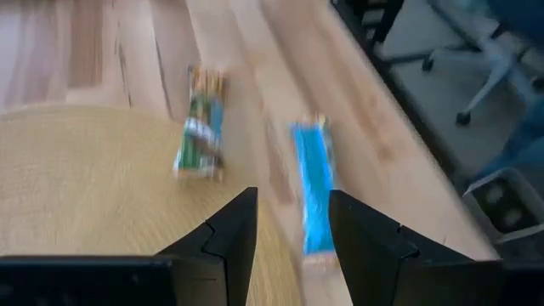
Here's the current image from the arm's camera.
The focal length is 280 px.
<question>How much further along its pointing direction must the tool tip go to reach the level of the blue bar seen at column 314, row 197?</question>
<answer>9.5 cm</answer>
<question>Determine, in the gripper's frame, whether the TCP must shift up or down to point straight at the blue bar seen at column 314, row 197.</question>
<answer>Down</answer>
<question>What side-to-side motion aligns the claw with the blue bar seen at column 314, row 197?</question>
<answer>Right: 2.1 cm</answer>
